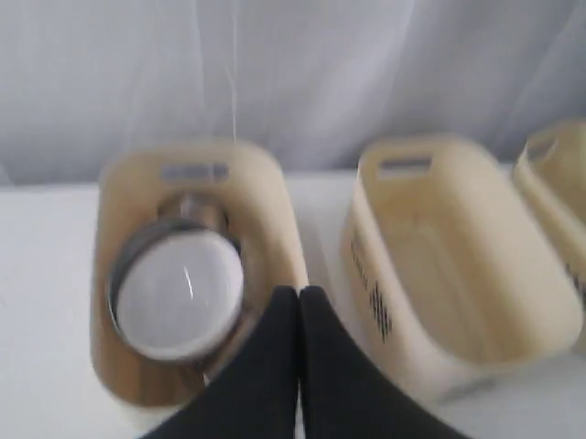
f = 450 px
distance camera the circle-marked cream bin @ (464, 297)
A) 58.1 cm B) 97.1 cm
Answer: A)
Let's figure out how wide the circle-marked cream bin @ (464, 297) is.
A) 21.4 cm B) 11.1 cm
Answer: A)
